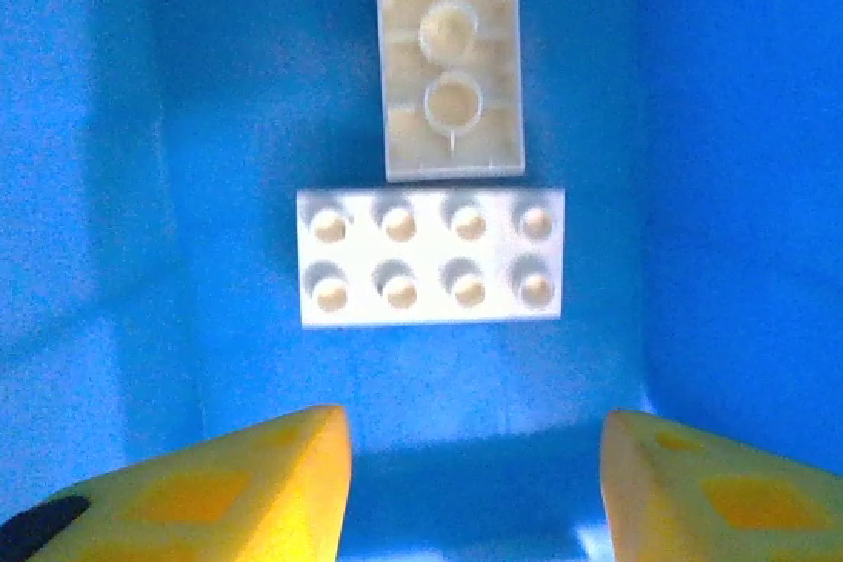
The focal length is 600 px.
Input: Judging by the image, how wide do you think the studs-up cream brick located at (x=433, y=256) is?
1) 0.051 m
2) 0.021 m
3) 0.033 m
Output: 3
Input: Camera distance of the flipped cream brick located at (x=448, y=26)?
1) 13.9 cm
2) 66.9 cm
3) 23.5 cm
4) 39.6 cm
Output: 1
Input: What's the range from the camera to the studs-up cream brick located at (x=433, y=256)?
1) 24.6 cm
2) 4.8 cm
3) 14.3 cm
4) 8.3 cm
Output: 3
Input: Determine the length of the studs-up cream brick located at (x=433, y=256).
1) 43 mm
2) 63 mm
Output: 2
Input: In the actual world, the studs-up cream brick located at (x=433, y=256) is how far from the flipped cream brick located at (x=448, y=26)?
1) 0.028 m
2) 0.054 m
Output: 2
